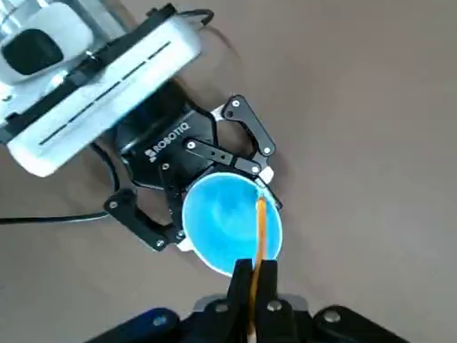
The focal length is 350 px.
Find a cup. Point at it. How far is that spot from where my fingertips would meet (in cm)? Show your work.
Where the fingertips would meet: at (259, 274), depth ≈ 15.6 cm
Cup: at (219, 204), depth ≈ 31.8 cm
Forward = object depth - fingertip depth = 31.8 - 15.6 = 16.2 cm
Right of the fingertips ≈ -4.4 cm
Down from the fingertips ≈ -0.7 cm
Distance = √(forward² + right² + down²) = √(16.2² + (-4.4)² + (-0.7)²) = 16.8 cm
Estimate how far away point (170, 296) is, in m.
0.342
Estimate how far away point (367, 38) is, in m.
0.356
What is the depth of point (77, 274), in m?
0.339
